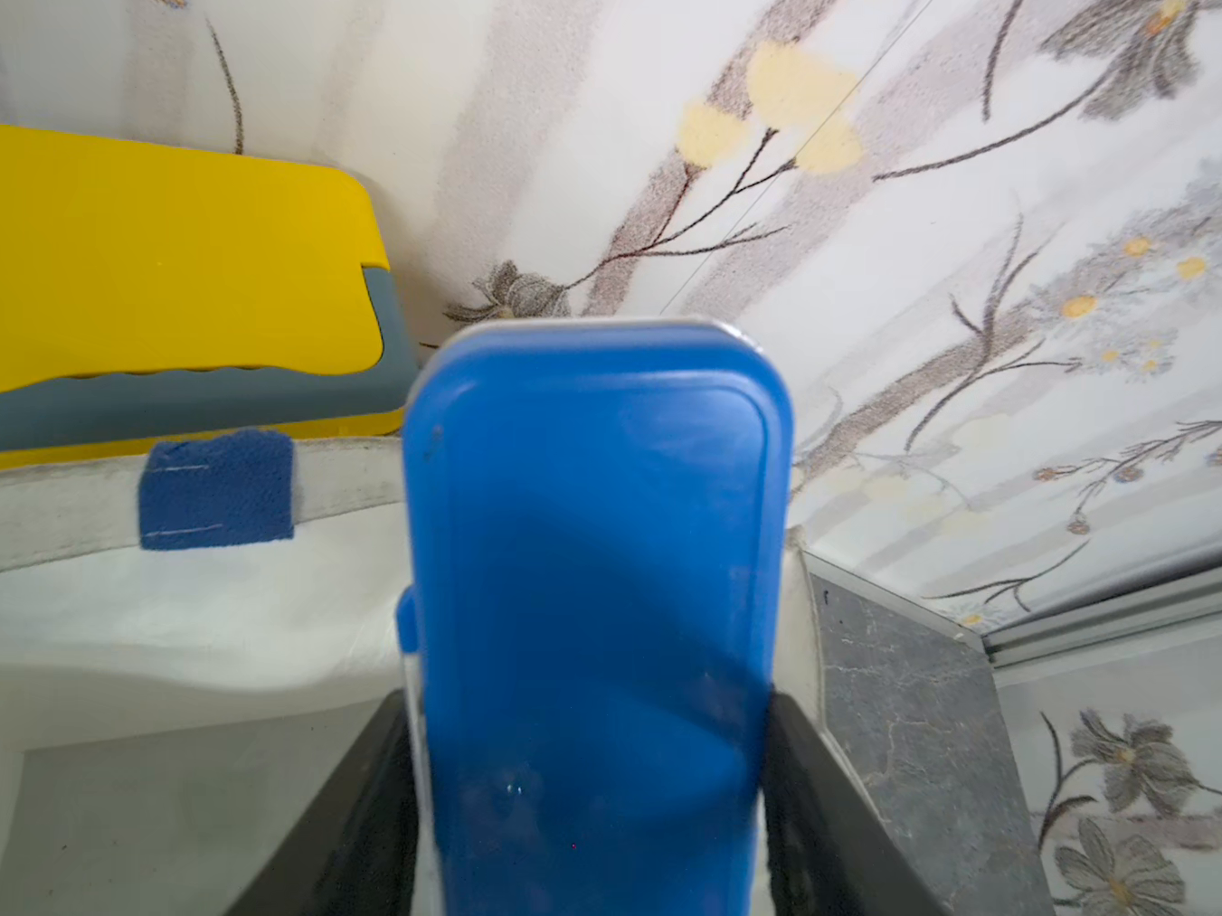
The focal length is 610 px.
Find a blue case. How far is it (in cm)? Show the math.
Position in the image: (595, 441)
Opposite edges: (417, 624), (773, 624)
Span in pixels = 773 − 417 = 356 px
Actual span ≈ 4.6 cm
Depth = focal length × actual span / span in pixels = 610 × 4.6 / 356 = 7.9 cm
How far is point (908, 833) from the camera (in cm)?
49.9
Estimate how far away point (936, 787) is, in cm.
54.0
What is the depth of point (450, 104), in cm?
36.0
